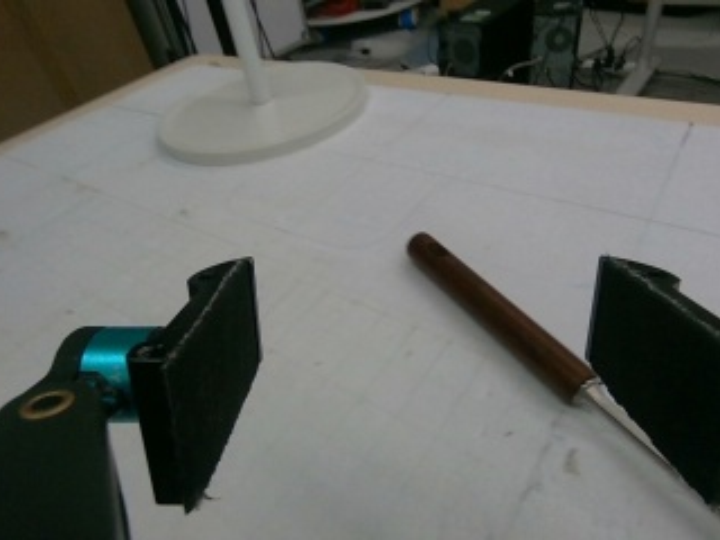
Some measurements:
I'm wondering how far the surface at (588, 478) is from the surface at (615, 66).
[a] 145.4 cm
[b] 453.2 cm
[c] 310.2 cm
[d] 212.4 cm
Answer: d
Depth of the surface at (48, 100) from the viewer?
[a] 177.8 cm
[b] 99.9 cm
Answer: a
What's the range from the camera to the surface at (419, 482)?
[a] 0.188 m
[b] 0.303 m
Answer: a
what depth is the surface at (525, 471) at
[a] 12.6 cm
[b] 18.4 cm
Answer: b
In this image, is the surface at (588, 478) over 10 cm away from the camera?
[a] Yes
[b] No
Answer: a
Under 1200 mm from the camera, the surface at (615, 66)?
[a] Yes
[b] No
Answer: b
